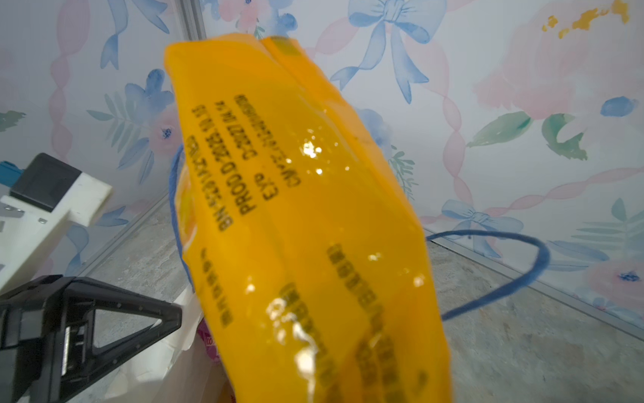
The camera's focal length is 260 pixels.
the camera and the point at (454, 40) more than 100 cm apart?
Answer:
nope
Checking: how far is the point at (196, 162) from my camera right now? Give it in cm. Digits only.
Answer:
5.9
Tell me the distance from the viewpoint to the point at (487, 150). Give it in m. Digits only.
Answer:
0.469
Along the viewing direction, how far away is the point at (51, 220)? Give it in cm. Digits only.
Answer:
15.5
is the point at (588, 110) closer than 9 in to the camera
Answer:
nope
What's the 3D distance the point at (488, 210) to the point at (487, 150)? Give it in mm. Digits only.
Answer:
134
